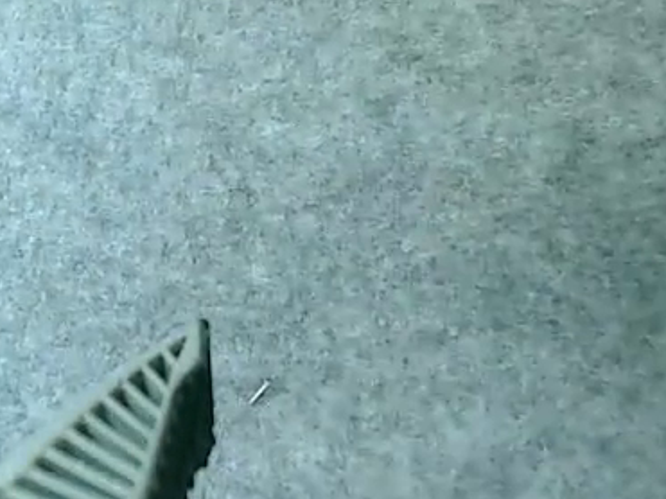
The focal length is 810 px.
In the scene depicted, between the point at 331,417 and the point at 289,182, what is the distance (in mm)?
73

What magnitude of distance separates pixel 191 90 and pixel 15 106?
0.240 feet

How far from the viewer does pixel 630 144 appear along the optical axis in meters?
0.225

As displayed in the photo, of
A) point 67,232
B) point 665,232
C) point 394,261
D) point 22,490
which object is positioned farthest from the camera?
point 67,232

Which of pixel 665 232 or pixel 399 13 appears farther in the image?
pixel 399 13

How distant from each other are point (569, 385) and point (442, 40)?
0.107m

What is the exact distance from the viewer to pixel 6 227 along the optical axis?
0.939 feet

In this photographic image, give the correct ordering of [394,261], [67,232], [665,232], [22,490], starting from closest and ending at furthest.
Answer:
[22,490], [665,232], [394,261], [67,232]

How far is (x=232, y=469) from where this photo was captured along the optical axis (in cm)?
24.6

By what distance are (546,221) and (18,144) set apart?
0.188 metres

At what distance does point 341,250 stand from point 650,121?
0.094 meters

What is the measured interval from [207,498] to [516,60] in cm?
16.0

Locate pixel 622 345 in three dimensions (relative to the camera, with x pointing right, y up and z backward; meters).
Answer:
(0.076, -0.025, -0.218)

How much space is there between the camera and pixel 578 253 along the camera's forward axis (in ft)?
0.738

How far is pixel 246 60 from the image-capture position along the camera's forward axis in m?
0.267

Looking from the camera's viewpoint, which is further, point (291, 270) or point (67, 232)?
point (67, 232)

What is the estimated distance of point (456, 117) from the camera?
0.241 metres

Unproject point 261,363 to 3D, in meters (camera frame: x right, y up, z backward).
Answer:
(-0.022, -0.035, -0.248)

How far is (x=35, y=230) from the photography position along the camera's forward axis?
0.282 meters

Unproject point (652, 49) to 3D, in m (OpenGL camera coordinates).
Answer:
(0.088, 0.056, -0.227)

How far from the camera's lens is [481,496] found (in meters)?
0.223

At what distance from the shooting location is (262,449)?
24.4 centimetres

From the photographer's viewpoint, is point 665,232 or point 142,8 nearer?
point 665,232
